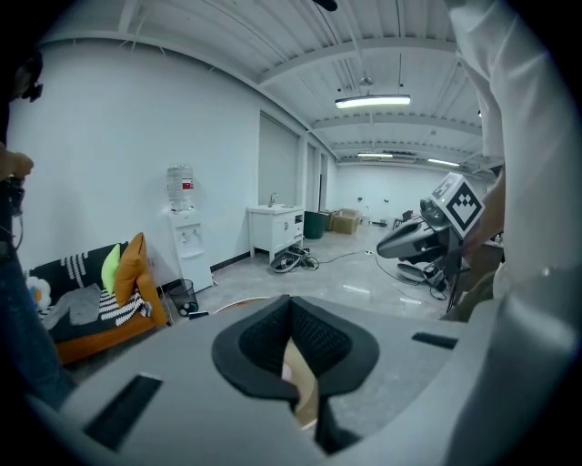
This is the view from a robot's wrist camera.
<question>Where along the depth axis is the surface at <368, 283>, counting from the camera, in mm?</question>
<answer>1572</answer>
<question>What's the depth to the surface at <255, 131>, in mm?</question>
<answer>1924</answer>
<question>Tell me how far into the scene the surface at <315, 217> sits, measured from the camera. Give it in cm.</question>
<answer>307.2</answer>
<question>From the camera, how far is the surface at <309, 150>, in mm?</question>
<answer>4065</answer>
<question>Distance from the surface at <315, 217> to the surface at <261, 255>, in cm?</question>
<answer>146.5</answer>
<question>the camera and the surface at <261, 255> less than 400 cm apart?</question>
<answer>yes</answer>
